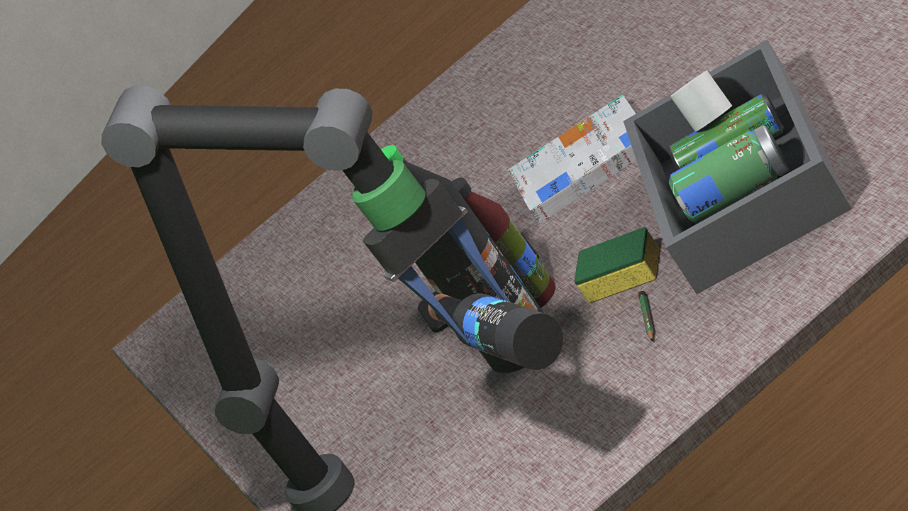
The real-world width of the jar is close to 0.06m.
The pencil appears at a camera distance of 3.07m.
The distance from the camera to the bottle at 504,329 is 2.83m.
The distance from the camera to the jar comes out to 3.11m.
